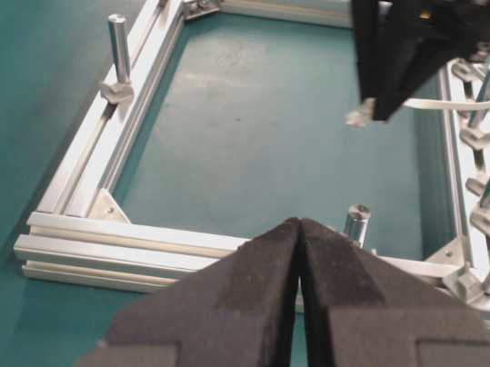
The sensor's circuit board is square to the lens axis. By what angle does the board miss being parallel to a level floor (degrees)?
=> ~44 deg
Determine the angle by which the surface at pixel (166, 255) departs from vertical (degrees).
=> ~73 deg
